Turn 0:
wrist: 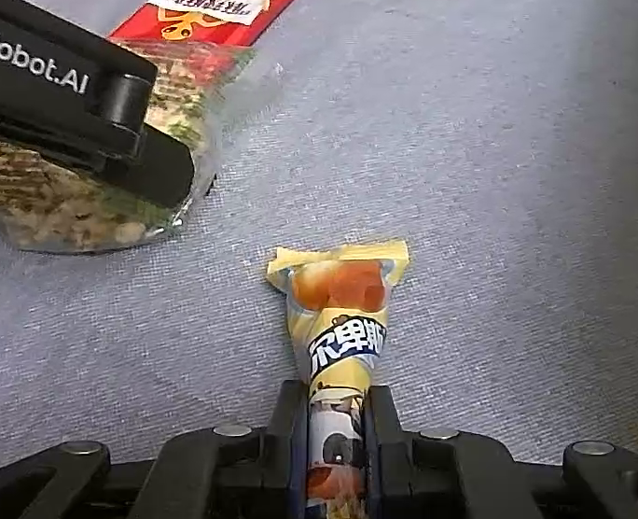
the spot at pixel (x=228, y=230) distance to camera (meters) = 0.216
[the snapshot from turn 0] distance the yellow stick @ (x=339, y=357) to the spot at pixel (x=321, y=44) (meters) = 0.172
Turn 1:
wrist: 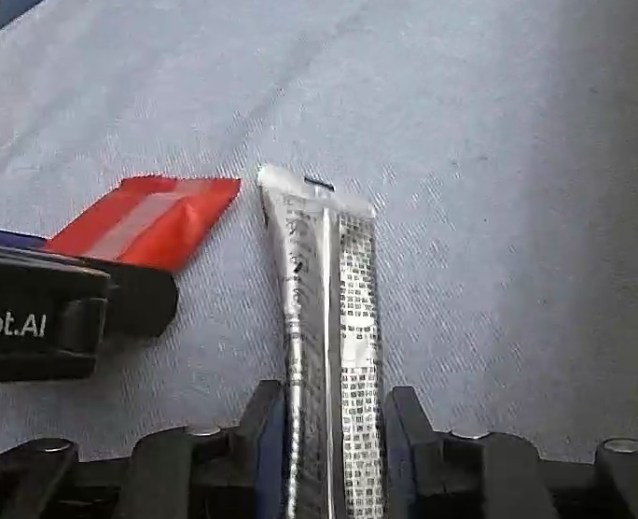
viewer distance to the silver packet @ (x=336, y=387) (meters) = 0.152
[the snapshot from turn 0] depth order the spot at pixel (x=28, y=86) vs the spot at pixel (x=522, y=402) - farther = spot at pixel (x=522, y=402)
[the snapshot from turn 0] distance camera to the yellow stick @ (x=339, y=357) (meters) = 0.140
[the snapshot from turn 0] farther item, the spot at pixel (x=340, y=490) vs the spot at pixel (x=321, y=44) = spot at pixel (x=321, y=44)
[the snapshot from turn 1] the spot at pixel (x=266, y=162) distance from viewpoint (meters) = 0.239
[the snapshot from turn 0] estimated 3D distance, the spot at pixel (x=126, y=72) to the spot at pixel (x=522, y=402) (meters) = 0.128
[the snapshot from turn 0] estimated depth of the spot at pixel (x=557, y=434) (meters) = 0.171
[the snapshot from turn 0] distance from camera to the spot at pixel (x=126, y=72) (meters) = 0.125
